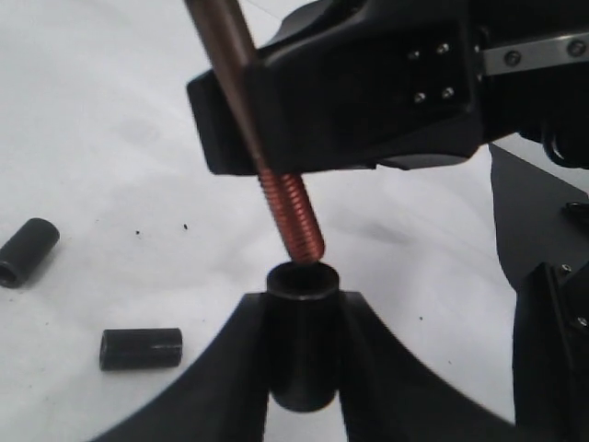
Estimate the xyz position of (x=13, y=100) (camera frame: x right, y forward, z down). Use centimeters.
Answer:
(-19.2, 31.3, -6.9)

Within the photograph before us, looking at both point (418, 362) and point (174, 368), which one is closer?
point (418, 362)

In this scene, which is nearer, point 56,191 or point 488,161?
point 56,191

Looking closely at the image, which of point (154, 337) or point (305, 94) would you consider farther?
point (154, 337)

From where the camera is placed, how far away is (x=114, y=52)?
41.8 cm

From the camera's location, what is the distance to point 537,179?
1.966ft

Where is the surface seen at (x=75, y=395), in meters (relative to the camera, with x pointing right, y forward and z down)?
(-0.090, 0.187, 0.079)

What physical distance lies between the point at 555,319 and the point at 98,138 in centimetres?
33.6

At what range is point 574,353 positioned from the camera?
0.932 ft

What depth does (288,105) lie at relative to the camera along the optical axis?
9.9 centimetres

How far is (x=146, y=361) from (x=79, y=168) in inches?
5.79

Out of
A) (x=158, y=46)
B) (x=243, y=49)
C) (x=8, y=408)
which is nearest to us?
(x=243, y=49)

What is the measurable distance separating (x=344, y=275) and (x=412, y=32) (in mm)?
222

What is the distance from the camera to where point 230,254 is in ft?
0.929

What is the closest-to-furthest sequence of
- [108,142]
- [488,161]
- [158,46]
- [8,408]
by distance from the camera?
[8,408] < [108,142] < [158,46] < [488,161]

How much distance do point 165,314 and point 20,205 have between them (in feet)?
0.331

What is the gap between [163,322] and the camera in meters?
0.229

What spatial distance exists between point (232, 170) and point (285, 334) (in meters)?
0.040

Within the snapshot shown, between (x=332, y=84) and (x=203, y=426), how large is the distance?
2.88 inches

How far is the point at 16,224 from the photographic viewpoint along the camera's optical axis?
0.239 meters

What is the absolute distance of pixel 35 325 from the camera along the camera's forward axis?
20.2cm

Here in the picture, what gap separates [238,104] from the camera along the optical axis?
9.7 cm

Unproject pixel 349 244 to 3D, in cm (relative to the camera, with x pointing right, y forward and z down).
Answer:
(4.0, 33.9, 3.2)
